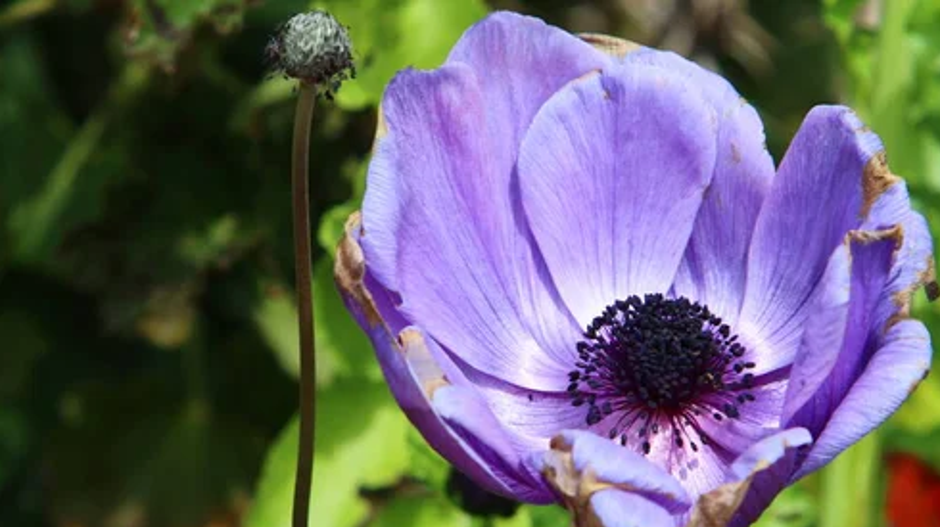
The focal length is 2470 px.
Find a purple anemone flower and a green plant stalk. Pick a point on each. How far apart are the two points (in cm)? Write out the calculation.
Purple anemone flower: at (630, 290), depth: about 31.9 cm
Green plant stalk: at (304, 416), depth: about 27.5 cm
Difference in the image plane: about 4.1 cm
Depth difference = 31.9 - 27.5 = 4.4 cm
Straight-line distance = sqrt(difference in the image plane^2 + depth difference^2) = sqrt(4.1^2 + 4.4^2) = 6.0 cm
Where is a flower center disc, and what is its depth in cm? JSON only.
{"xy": [658, 370], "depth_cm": 31.3}
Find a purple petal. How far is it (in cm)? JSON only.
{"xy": [511, 108], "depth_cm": 29.8}
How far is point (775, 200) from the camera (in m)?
0.297
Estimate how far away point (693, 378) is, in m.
0.315
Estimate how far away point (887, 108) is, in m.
0.416
